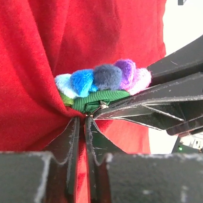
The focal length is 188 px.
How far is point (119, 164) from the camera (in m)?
0.033
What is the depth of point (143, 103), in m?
0.136
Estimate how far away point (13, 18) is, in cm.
9.4
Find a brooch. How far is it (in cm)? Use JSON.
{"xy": [101, 78], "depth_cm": 11.4}
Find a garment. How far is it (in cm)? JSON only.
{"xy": [1, 51], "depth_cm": 9.7}
